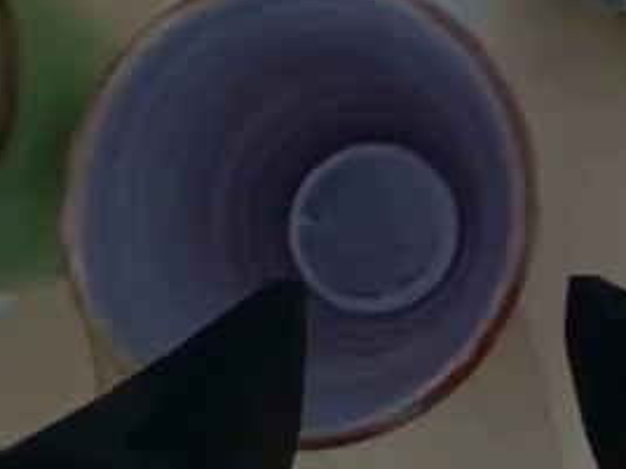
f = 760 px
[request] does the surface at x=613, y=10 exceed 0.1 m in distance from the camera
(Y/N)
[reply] Y
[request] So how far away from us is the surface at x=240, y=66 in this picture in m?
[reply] 0.157
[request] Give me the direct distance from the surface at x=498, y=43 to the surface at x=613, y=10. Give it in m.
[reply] 0.036
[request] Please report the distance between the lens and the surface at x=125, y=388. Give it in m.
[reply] 0.075
